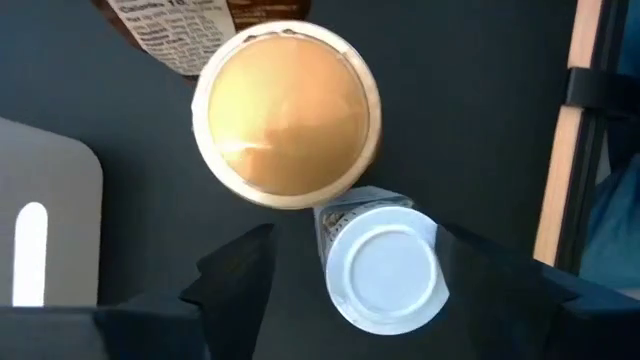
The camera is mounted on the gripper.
estimated depth of the white-capped jar at (x=385, y=265) (centimetres)	10.5
jaw tip to the yellow-topped tub at (x=287, y=110) distance (centimetres)	4.8
the white-capped jar at (x=385, y=265) lateral offset from jaws (centimetres)	right 1.0
gripper-frame up/down to the white-capped jar at (x=385, y=265) (centimetres)	down 0.6
